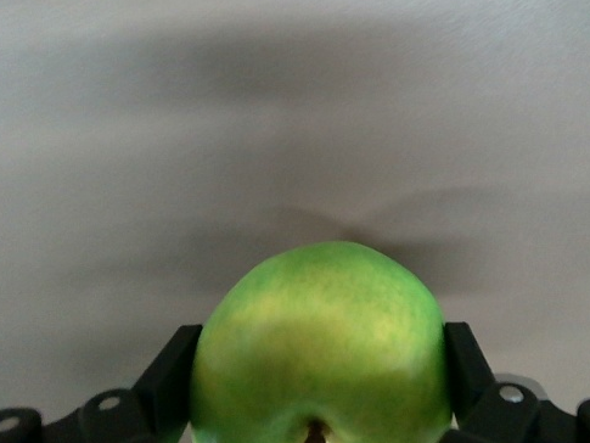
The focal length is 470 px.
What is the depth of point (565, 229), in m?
0.200
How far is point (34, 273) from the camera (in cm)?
21.7
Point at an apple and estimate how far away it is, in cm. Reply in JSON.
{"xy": [319, 362], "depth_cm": 11.9}
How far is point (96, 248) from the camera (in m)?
0.212
